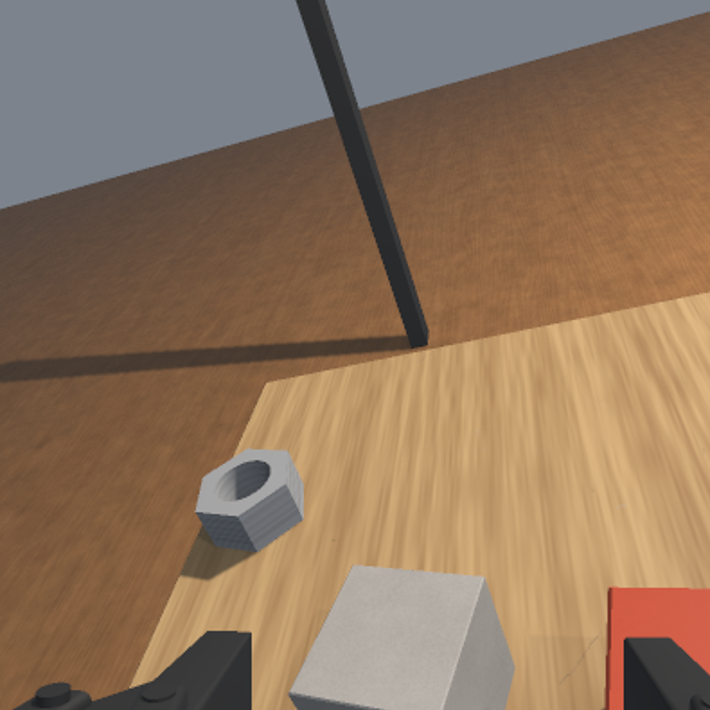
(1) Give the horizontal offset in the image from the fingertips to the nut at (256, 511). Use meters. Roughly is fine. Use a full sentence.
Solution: With respect to the gripper tips, the lateral displacement of the nut at (256, 511) is 0.07 metres to the left.
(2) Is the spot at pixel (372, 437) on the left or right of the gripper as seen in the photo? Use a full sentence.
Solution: The spot at pixel (372, 437) is positioned to the gripper's left.
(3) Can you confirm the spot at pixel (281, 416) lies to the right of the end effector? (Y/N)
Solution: N
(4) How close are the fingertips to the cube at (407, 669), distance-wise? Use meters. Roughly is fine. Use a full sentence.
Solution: The distance from the fingertips to the cube at (407, 669) is 0.05 metres.
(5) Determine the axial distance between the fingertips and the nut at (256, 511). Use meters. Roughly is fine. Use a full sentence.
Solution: Depth-wise, along the approach, the nut at (256, 511) lies in front of the fingers by 0.15 metres.
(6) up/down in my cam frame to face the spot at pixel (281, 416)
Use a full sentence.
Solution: In image space, the end effector points at the spot at pixel (281, 416) after moving up.
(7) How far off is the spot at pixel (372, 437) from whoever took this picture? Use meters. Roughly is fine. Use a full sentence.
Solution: The distance from the camera to the spot at pixel (372, 437) is 0.33 metres.
